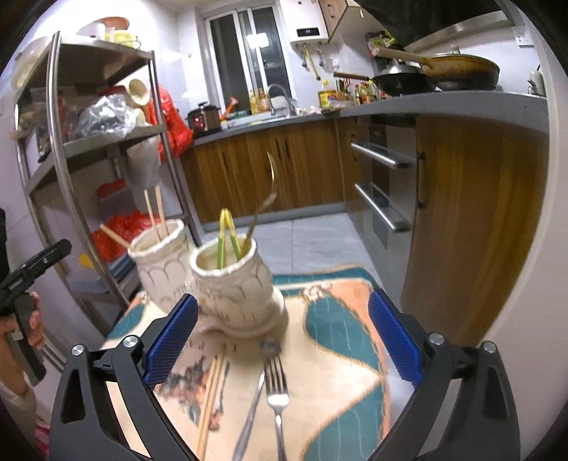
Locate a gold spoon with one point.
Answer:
(265, 202)

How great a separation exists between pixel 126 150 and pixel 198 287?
1006 mm

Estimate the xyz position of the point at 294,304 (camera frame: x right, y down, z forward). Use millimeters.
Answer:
(14, 103, 311)

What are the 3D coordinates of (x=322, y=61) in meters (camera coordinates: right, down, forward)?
(0.347, -1.601, 1.538)

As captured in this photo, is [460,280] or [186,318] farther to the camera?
[460,280]

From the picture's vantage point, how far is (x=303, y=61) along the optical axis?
61.45 inches

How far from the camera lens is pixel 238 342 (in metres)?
0.26

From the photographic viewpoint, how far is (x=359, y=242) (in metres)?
1.32

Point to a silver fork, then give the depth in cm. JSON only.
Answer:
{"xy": [277, 390], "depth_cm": 19.4}

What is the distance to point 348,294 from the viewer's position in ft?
0.98

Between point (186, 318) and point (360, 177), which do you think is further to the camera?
point (360, 177)

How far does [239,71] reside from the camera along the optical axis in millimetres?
1735

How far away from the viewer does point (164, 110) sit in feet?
3.63

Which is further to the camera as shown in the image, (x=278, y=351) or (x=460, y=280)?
(x=460, y=280)

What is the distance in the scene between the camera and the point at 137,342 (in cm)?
6.1

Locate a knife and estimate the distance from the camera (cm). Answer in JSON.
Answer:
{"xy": [250, 415], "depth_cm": 16.8}

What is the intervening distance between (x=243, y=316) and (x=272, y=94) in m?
2.16

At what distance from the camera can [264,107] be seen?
184.2 centimetres

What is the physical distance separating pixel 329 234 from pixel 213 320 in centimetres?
127.6

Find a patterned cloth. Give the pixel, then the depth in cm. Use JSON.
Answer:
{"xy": [341, 358], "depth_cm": 21.5}

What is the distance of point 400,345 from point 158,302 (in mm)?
262
